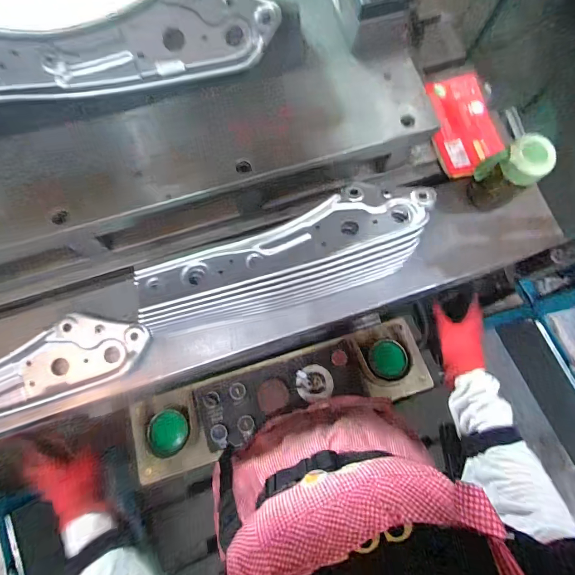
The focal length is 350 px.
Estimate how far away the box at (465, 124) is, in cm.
64.3
